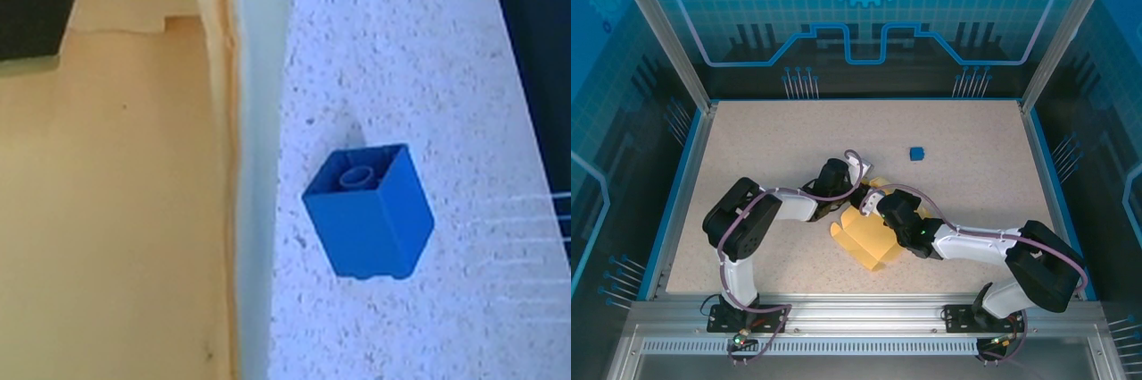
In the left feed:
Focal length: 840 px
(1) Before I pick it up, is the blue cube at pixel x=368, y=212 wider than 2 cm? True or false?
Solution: true
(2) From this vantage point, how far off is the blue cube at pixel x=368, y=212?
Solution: 0.299 m
